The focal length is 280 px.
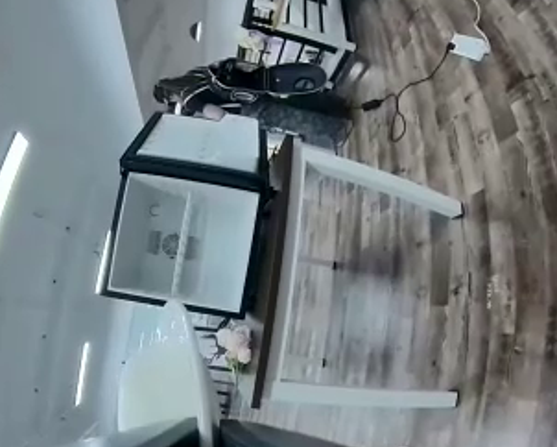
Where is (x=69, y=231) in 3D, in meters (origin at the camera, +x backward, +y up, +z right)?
(-3.808, 0.011, -3.395)

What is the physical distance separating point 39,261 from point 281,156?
4227 mm

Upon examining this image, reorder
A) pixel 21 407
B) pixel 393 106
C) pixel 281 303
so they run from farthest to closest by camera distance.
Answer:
1. pixel 21 407
2. pixel 393 106
3. pixel 281 303

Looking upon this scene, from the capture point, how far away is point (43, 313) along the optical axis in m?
3.211

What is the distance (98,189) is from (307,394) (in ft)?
16.128

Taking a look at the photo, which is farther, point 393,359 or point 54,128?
point 54,128

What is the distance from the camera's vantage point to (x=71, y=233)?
12.637ft

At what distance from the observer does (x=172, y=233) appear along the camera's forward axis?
1012 millimetres

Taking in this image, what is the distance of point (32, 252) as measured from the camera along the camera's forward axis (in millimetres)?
3041

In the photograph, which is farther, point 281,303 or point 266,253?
point 266,253

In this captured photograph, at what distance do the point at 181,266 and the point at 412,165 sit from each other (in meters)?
1.284

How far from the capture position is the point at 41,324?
3136 mm

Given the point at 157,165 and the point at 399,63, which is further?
the point at 399,63

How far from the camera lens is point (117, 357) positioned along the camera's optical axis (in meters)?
4.165

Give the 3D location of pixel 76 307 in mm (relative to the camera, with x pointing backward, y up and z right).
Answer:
(-3988, -1385, -3600)

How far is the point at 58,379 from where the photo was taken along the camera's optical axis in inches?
130.22

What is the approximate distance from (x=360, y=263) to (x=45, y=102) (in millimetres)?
3992

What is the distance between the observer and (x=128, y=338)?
4400mm

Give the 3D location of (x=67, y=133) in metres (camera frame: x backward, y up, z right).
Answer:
(-3.280, 1.428, -2.872)

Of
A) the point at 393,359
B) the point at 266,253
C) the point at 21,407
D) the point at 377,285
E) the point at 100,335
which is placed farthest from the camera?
the point at 100,335

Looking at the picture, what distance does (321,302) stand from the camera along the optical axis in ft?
7.216

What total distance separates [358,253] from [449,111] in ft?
3.213

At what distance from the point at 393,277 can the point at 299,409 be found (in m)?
1.431
